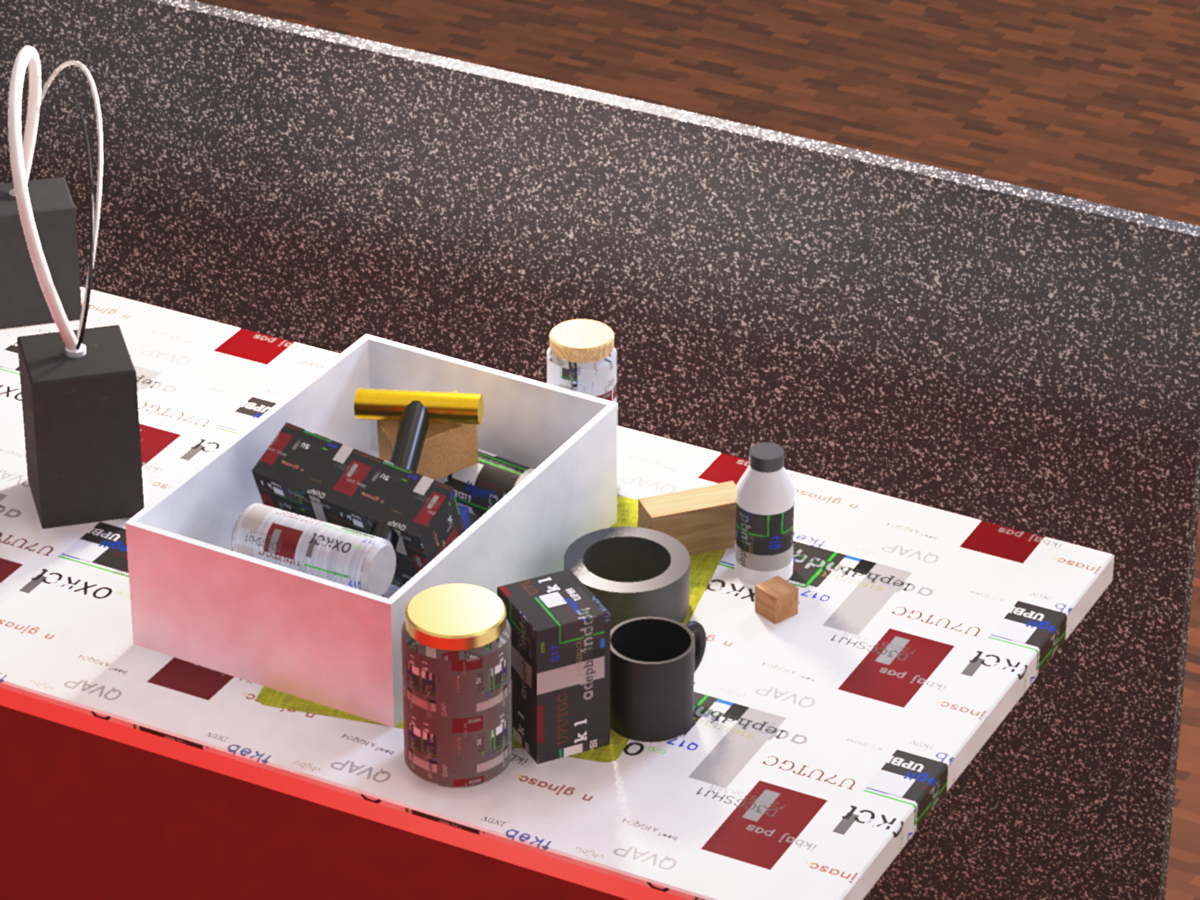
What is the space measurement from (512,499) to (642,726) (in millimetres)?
242

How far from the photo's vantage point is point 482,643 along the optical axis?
3282 mm

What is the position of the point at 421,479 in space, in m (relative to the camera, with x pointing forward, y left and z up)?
(3.529, 0.152, -0.025)

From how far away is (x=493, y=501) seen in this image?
3661 millimetres

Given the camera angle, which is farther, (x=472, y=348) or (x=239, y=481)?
(x=472, y=348)

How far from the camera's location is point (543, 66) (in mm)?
6342

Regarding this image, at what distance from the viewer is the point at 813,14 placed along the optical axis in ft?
21.370

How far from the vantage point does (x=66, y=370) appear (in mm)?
3637

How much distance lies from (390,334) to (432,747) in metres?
0.923

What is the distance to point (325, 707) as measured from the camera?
11.307ft

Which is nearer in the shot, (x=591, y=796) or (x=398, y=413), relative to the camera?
(x=591, y=796)

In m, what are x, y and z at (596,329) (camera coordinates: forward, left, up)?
(3.708, 0.003, 0.108)

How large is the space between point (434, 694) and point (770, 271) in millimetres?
778

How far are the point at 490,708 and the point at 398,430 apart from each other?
0.371m

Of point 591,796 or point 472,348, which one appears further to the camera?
point 472,348

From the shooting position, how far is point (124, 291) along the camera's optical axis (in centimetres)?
431.5

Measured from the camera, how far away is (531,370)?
13.482 feet
